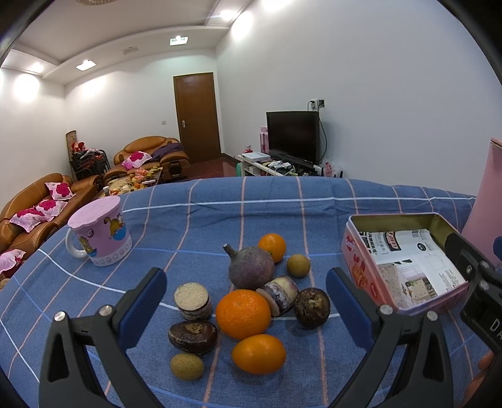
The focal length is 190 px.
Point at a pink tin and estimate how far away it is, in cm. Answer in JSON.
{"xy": [365, 272], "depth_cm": 16.4}
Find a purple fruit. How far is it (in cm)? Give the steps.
Location: (251, 268)
Edge pixels: (229, 265), (274, 270)
Size in pixels = sqrt((274 - 229)**2 + (270 - 265)**2) = 45 px
Actual size ~ 4.5 cm
Distance from the camera = focal length * actual size / size in pixels = 190 * 4.5 / 45 = 19.0 cm
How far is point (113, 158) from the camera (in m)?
3.325
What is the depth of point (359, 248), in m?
0.181
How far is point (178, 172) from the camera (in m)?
3.078
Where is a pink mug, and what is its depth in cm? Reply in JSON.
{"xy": [98, 224], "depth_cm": 21.2}
